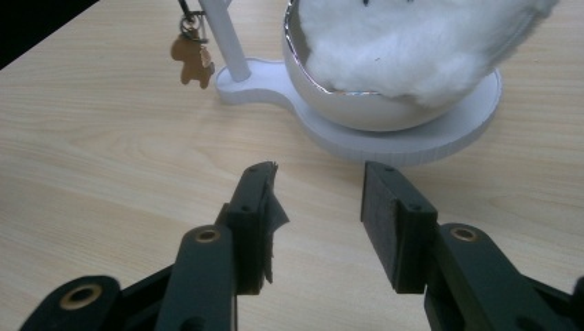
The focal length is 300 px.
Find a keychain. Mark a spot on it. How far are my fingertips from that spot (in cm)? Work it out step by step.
Where the fingertips would meet: at (315, 188), depth ≈ 11.2 cm
Keychain: at (189, 51), depth ≈ 26.3 cm
Ahead = object depth − fingertip depth = 26.3 − 11.2 = 15.1 cm
Right of the fingertips ≈ -9.9 cm
Down from the fingertips ≈ -11.0 cm
Total distance = √(ahead² + right² + down²) = √(15.1² + (-9.9)² + (-11.0)²) = 21.1 cm
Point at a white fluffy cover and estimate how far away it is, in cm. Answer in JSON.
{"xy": [416, 48], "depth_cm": 14.0}
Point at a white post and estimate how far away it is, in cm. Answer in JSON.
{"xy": [234, 57], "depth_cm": 27.9}
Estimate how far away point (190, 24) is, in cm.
25.9
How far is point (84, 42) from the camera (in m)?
0.470
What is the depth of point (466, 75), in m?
0.125
